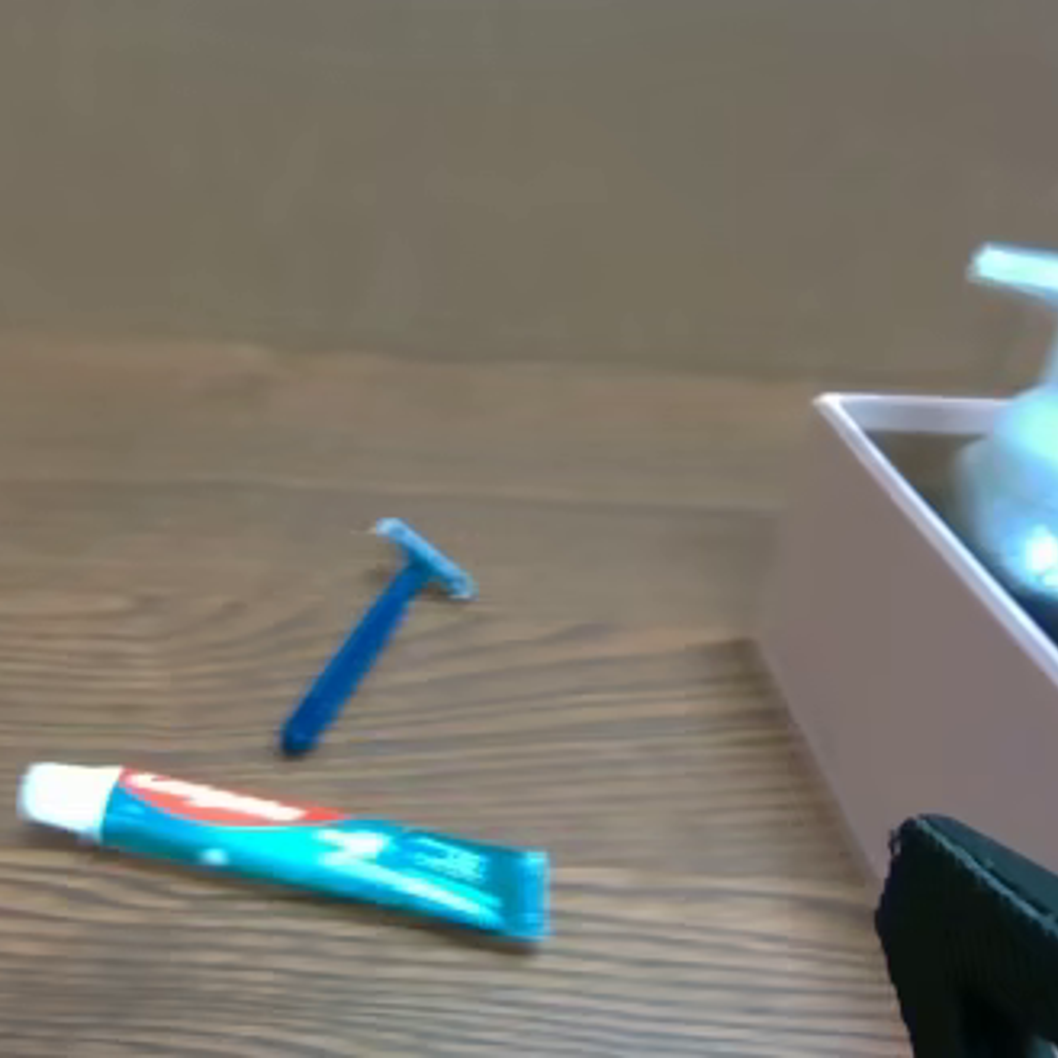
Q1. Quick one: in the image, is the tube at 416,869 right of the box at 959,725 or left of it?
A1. left

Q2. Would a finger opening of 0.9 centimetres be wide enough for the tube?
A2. no

